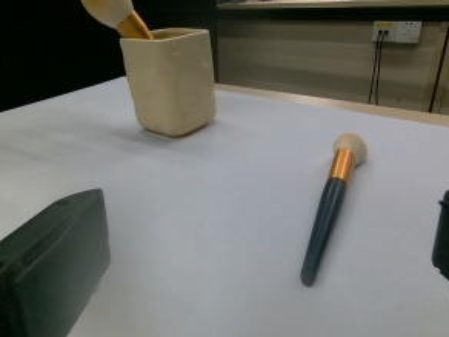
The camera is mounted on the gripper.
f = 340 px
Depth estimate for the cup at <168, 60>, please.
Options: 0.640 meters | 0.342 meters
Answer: 0.342 meters
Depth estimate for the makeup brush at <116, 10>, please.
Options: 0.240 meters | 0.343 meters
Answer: 0.343 meters
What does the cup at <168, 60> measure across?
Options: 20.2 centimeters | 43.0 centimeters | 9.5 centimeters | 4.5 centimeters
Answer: 9.5 centimeters
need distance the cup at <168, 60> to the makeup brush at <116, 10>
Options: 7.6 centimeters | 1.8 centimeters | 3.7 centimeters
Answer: 7.6 centimeters
